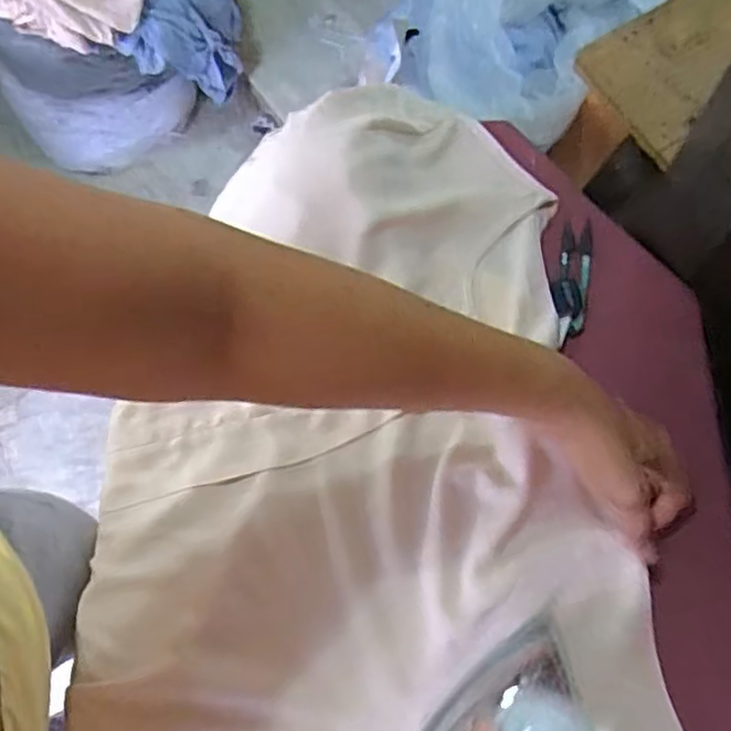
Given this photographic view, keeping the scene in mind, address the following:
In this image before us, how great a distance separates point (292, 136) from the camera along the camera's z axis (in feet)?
1.870

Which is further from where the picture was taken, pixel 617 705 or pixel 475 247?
pixel 475 247

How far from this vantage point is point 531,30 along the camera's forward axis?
4.061 feet

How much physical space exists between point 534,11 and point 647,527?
1108mm

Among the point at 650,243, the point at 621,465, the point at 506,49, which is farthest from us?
the point at 506,49

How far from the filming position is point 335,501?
0.500 m

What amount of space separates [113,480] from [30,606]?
10.5 cm

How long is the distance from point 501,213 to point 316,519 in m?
0.286

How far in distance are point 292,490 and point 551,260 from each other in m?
0.269

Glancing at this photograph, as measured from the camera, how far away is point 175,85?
1.475m

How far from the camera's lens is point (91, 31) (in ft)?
4.065

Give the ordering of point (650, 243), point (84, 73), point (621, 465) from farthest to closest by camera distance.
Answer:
point (84, 73) → point (650, 243) → point (621, 465)

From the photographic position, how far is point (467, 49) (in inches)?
46.97

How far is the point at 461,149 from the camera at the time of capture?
0.582 metres

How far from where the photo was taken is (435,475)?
492mm

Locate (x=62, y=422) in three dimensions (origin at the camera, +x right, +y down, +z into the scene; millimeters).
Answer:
(-613, 115, 1369)

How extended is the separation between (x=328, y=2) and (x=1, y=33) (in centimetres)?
71.9

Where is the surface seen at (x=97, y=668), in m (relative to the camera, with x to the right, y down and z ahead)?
(-0.187, 0.211, 0.472)

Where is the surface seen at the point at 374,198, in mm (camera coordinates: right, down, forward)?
(8, -136, 552)

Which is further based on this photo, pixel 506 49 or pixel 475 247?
pixel 506 49

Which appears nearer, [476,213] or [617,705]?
[617,705]

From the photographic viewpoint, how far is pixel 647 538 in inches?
16.80

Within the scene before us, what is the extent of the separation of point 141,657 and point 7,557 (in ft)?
0.376
